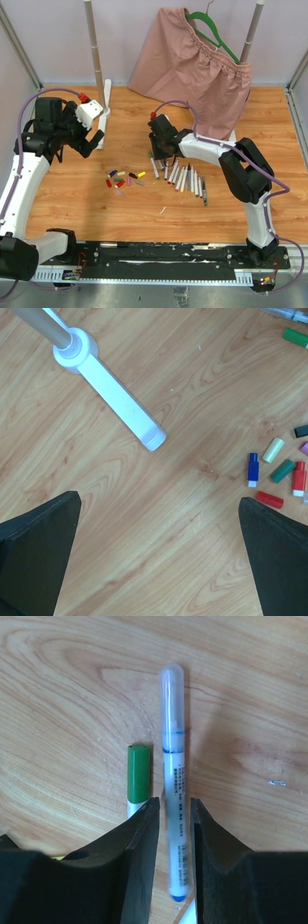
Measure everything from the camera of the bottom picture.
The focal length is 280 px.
Question: Can you tell me the distance from the gripper's fingers to the blue pen at 174,770 in centimetres?
Answer: About 1.8 centimeters.

